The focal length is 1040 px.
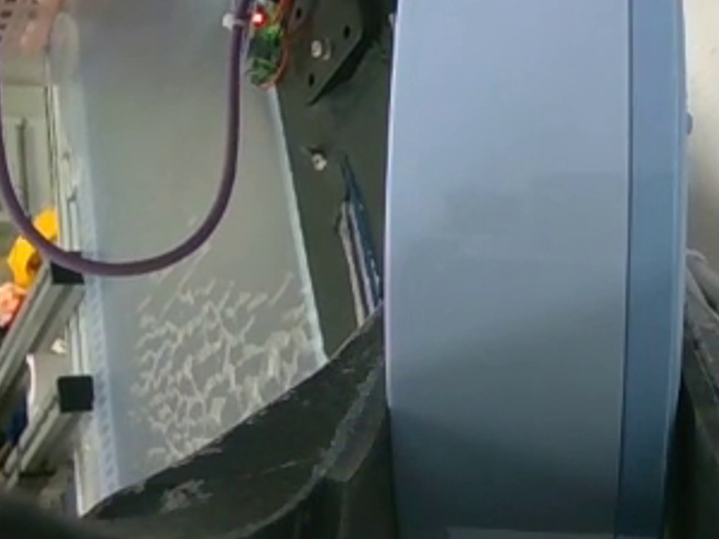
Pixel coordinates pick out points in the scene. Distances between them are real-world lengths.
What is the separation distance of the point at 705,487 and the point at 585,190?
0.029 metres

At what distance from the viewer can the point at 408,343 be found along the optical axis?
9.8 centimetres

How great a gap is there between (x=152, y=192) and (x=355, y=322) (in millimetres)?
315

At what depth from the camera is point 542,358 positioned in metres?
0.095

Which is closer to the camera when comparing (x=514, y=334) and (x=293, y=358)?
(x=514, y=334)

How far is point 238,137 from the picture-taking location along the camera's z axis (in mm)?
611

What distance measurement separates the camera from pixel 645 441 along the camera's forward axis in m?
0.095

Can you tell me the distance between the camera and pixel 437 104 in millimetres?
96

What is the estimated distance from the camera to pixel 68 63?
966mm

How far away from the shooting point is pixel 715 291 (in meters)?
0.261

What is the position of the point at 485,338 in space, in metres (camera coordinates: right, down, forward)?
(0.012, 0.006, 0.096)

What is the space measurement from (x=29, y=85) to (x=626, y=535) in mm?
1060

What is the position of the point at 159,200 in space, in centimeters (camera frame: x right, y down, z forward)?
(-13.1, -4.9, 73.7)

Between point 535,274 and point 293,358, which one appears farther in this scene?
point 293,358

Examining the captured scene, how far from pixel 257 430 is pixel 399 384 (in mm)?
13

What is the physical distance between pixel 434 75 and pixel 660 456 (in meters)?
0.042

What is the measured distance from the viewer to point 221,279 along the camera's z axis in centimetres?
63.1

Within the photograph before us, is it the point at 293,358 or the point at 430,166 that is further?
the point at 293,358

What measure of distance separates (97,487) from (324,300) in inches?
15.73

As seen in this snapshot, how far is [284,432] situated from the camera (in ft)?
0.313

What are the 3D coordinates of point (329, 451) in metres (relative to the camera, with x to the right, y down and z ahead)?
(-0.002, 0.015, 0.090)
